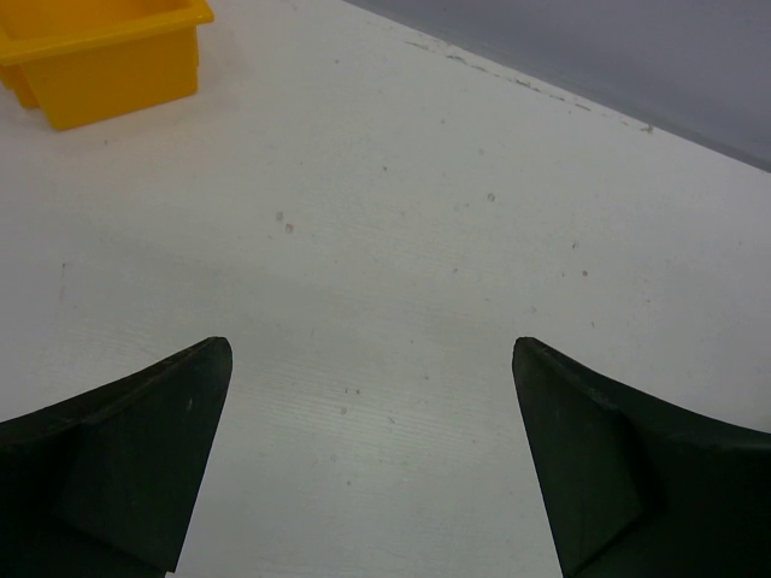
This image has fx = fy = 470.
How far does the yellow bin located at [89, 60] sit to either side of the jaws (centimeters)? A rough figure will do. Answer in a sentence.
Centering the tool tip on the yellow bin located at [89, 60] calls for a sideways translation of 18 cm to the left.

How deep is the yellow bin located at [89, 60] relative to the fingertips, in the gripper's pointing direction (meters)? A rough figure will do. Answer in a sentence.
The forward offset of the yellow bin located at [89, 60] from the gripper's fingertips along the gripper's axis is 0.22 m.

